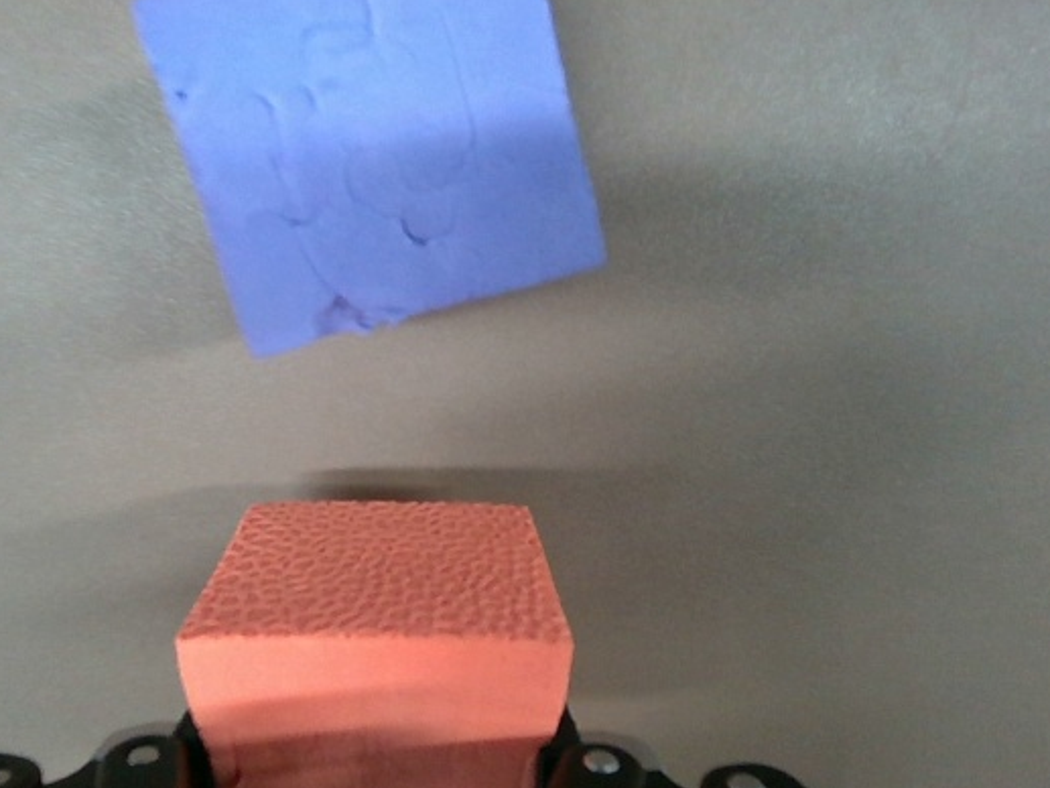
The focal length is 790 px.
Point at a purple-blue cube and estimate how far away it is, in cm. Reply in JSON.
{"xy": [360, 78], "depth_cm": 12.4}
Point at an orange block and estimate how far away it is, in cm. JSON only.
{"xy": [374, 650], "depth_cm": 11.5}
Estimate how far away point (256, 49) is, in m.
0.12
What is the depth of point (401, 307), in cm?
13.2
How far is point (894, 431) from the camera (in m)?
0.20
